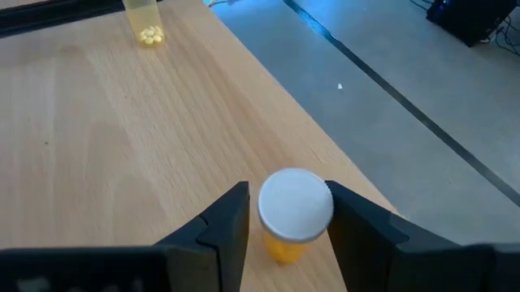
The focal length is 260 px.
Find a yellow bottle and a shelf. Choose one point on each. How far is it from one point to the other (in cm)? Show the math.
Yellow bottle: at (294, 212), depth ≈ 8.8 cm
Shelf: at (122, 155), depth ≈ 16.2 cm
Difference in the image plane ≈ 10.0 cm
Depth difference = 16.2 - 8.8 = 7.4 cm
Distance = √(difference in the image plane² + depth difference²) = √(10.0² + 7.4²) = 12.4 cm
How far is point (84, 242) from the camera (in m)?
0.13
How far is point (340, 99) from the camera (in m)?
1.60
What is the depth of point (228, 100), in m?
0.19
